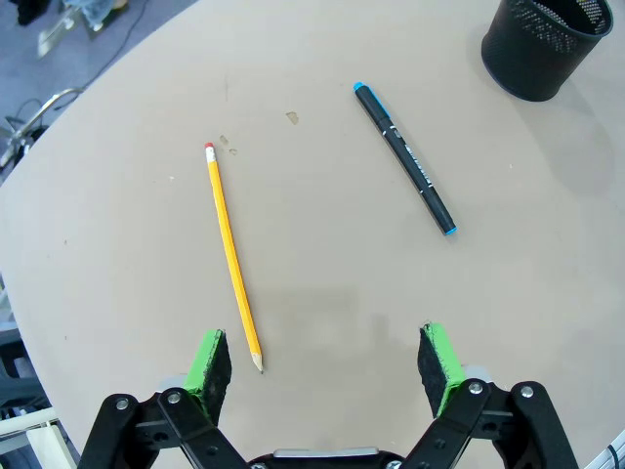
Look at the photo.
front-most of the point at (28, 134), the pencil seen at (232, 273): the pencil seen at (232, 273)
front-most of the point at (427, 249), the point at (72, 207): the point at (427, 249)
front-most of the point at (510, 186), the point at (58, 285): the point at (510, 186)
